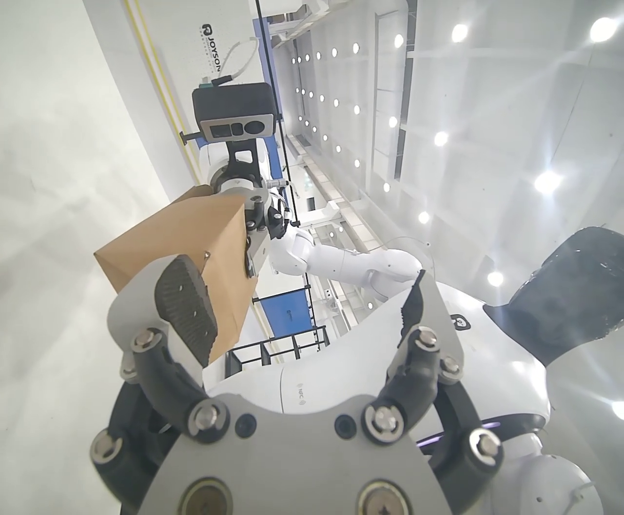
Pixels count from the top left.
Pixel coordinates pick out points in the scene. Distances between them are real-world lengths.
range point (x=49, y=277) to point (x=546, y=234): 462.0 centimetres
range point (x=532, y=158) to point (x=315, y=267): 408.5 centimetres
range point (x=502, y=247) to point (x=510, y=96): 214.5 centimetres
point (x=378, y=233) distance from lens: 609.2 centimetres
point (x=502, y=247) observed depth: 356.6 centimetres
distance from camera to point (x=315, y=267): 59.9 centimetres
